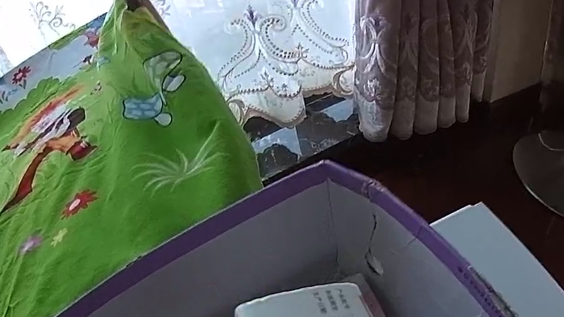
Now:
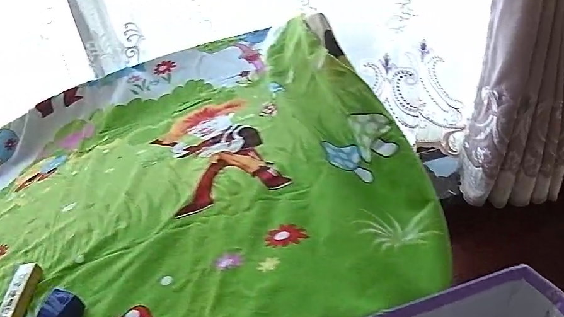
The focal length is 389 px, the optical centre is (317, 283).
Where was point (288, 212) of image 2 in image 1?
[86, 179]
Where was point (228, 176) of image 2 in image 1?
[48, 161]
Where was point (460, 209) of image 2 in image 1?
[363, 149]
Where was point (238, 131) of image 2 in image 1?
[68, 115]
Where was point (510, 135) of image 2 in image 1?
[397, 60]
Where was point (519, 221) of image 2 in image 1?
[430, 150]
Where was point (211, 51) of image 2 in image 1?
[61, 47]
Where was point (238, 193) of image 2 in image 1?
[52, 175]
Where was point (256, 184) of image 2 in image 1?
[67, 161]
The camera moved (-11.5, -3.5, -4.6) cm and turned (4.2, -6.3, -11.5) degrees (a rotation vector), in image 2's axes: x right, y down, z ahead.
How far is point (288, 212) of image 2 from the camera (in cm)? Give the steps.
In image 1: (86, 179)
Lens distortion: too large to triangulate
Depth by eye ≈ 34.2 cm
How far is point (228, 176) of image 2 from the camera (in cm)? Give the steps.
In image 1: (48, 161)
Lens distortion: too large to triangulate
Depth by eye ≈ 39.2 cm
